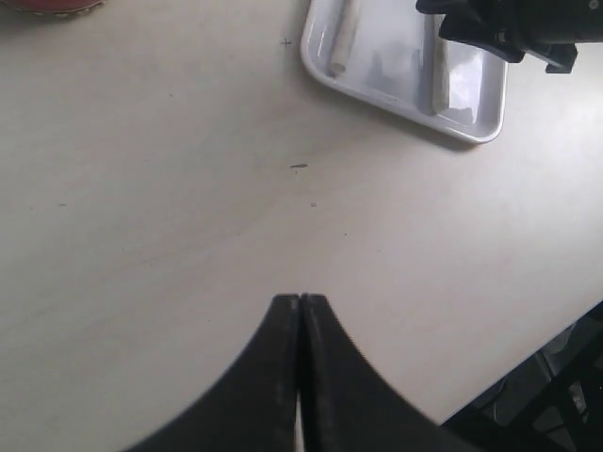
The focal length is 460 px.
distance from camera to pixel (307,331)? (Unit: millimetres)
Somewhere near 95 mm.
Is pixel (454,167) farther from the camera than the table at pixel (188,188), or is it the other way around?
Pixel (454,167) is further away.
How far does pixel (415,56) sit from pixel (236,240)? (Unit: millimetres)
It comes to 232 mm.
